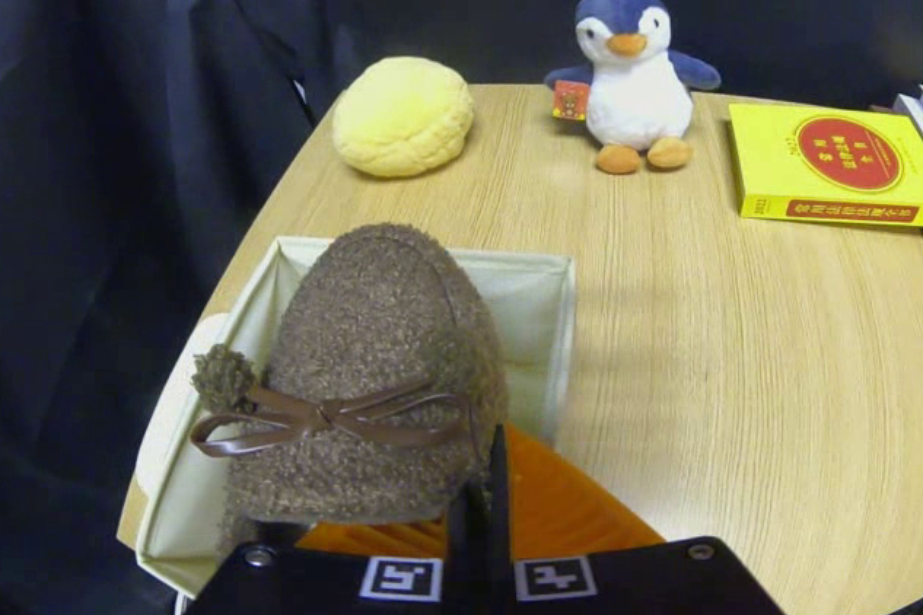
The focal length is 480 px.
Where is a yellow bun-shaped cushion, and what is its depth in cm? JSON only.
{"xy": [403, 115], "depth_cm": 49.0}
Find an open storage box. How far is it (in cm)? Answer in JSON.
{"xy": [541, 309], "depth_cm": 27.2}
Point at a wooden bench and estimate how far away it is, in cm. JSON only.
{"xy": [774, 381], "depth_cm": 33.7}
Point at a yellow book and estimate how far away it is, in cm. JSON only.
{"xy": [834, 162], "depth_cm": 41.6}
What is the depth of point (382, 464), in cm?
10.8
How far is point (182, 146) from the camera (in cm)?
75.0
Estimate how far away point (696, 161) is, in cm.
52.0
